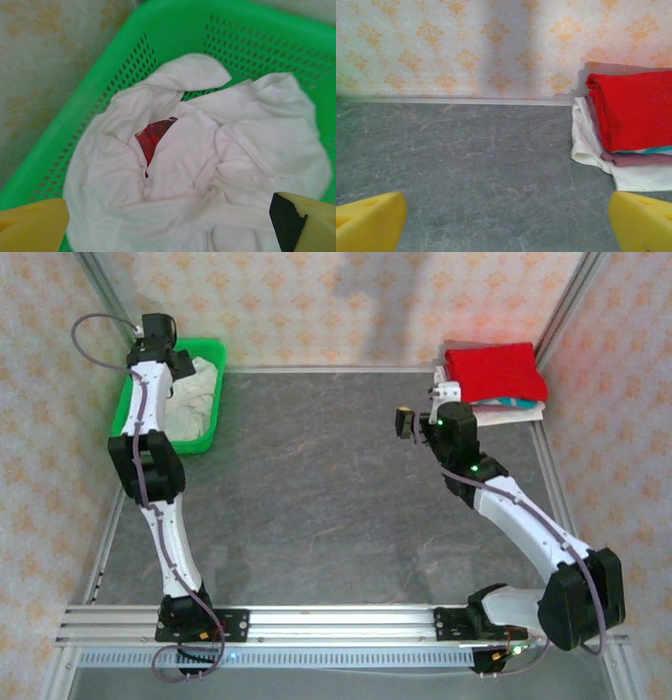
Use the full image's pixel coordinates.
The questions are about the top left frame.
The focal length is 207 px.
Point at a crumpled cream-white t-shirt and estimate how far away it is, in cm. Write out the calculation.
Pixel: (210, 157)
Edge pixels: (74, 152), (325, 152)
Apparent size = 325 - 74 = 251 px
Actual size ~ 24.7 cm
Depth = focal length * actual size / apparent size = 207 * 24.7 / 251 = 20.4 cm
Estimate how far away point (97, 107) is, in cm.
20.7
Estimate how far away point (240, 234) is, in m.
0.175
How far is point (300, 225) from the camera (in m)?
0.074
